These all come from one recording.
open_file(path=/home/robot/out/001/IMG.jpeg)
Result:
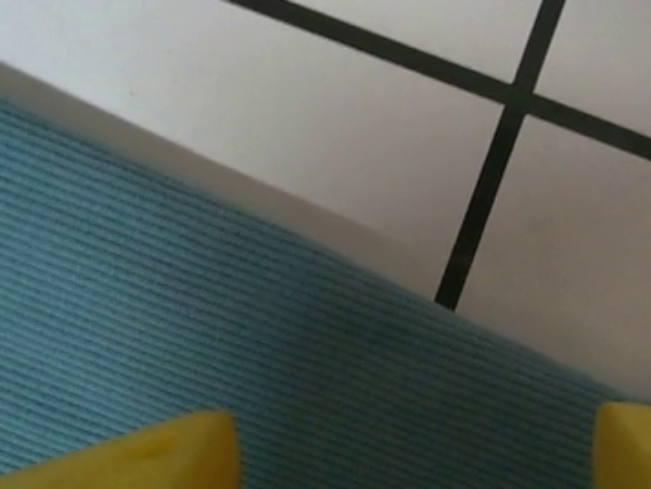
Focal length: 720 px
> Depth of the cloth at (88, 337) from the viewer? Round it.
~5 in
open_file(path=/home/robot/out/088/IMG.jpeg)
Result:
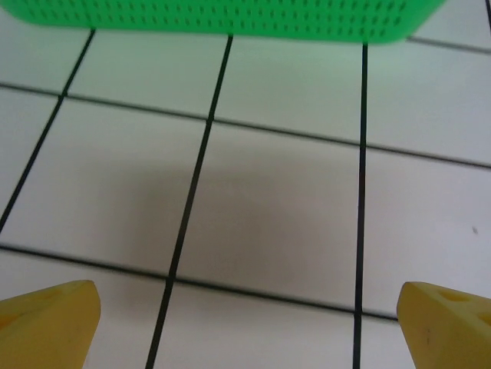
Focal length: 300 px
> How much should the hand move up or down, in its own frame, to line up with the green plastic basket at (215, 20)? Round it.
Up: 3 in
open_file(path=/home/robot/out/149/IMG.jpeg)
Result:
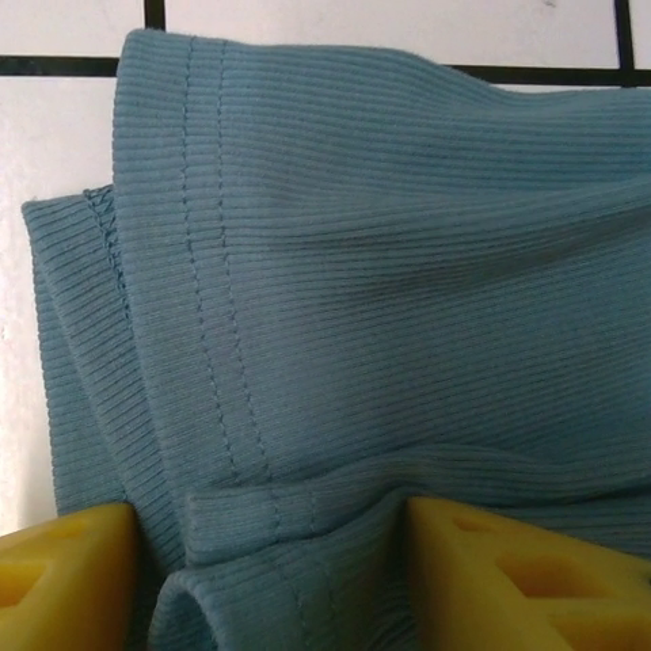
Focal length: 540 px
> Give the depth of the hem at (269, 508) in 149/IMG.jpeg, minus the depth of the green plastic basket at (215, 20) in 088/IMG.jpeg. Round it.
-5 in
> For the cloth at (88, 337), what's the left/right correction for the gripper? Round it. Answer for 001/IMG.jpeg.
Left: 2 in
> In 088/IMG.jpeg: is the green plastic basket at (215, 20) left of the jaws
Yes
